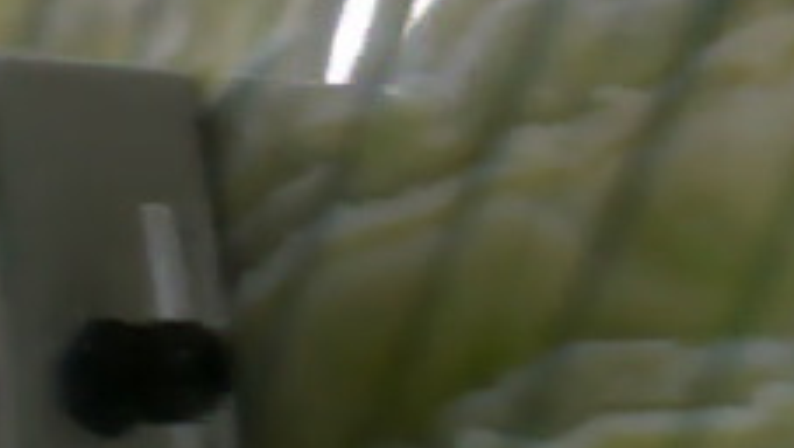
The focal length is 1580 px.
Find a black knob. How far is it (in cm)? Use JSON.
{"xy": [145, 369], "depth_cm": 37.5}
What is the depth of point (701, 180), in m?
0.39
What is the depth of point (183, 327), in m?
0.38
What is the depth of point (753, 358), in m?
0.39
